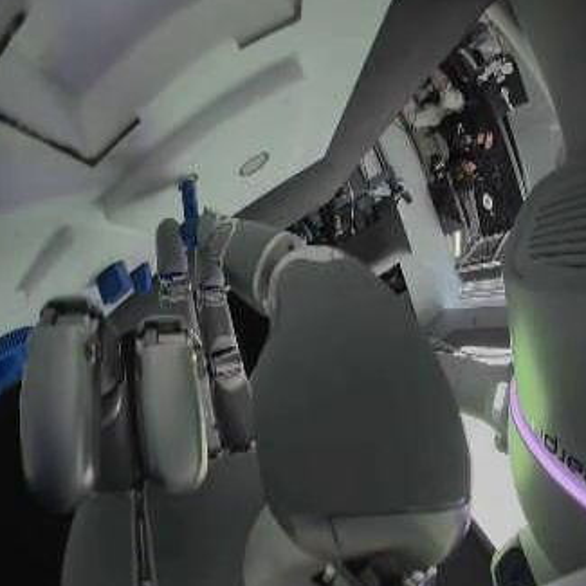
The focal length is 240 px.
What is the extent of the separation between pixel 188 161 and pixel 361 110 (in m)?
0.169

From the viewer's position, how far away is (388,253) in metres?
1.475

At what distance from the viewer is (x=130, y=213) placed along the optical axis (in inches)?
4.39

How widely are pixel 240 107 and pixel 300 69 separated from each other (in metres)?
0.034

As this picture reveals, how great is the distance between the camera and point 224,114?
0.317 ft

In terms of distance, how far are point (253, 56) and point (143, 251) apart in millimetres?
139

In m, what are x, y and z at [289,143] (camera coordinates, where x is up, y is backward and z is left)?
(0.092, -0.175, 0.001)

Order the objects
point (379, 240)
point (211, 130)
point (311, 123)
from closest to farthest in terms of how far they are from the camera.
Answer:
1. point (211, 130)
2. point (311, 123)
3. point (379, 240)

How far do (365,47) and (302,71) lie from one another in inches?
1.72

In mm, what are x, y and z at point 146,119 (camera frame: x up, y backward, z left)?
(52, -70, 51)

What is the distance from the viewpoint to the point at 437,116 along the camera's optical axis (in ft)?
6.323

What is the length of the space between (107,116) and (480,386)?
566mm

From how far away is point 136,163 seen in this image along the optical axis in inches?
3.38

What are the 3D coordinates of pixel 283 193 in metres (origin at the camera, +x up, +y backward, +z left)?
(0.105, -0.311, 0.011)

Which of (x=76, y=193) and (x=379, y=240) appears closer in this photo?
(x=76, y=193)

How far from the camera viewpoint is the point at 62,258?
9.5 centimetres

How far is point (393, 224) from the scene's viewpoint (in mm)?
1488

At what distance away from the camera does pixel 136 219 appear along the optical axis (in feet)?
0.392

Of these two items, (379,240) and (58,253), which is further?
(379,240)

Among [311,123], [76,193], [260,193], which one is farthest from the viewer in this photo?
[260,193]

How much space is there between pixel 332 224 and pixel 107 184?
2.658 feet

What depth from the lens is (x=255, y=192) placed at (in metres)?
0.228

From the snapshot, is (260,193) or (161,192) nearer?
(161,192)
